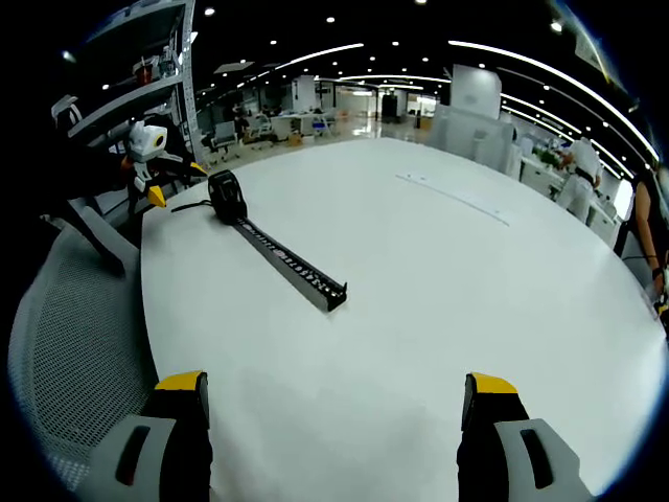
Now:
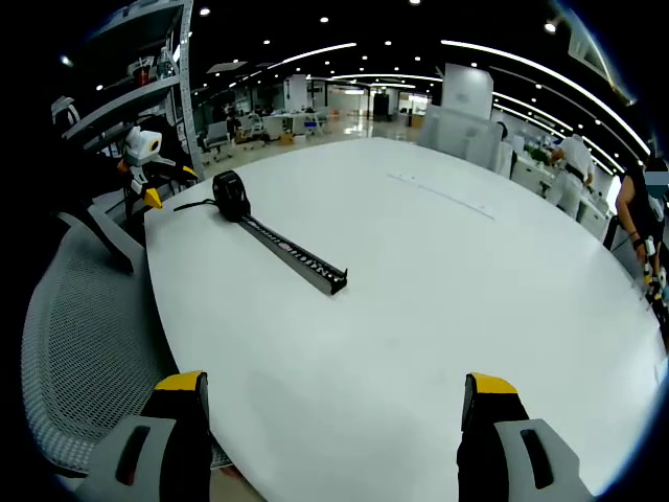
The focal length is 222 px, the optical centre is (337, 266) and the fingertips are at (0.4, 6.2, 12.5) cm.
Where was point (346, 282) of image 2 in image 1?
[346, 297]
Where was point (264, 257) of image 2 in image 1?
[258, 264]
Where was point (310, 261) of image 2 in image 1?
[306, 272]
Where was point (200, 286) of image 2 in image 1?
[189, 293]
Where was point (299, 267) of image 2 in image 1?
[294, 277]
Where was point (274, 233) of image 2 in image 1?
[269, 239]
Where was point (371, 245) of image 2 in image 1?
[375, 253]
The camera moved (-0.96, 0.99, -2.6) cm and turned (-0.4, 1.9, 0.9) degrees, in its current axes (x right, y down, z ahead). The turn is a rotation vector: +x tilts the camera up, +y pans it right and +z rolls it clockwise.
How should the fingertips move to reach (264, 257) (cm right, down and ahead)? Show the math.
In image 1: (258, 264)
Lens distortion: too large to triangulate
Estimated depth ~ 28.9 cm
Right of the camera ~ -9.8 cm
Down from the camera ~ -1.2 cm
Offset = (right, down, depth) - fingertips = (-9.8, -1.2, 28.9) - (0.4, 6.2, 12.5) = (-10.2, -7.4, 16.4) cm
Between the fingers? no
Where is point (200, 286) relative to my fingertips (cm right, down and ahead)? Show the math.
In image 1: (189, 293)
Lens distortion: too large to triangulate
Estimated depth ~ 24.8 cm
Right of the camera ~ -17.9 cm
Down from the camera ~ 2.6 cm
Offset = (right, down, depth) - fingertips = (-17.9, 2.6, 24.8) - (0.4, 6.2, 12.5) = (-18.3, -3.6, 12.3) cm
Between the fingers? no
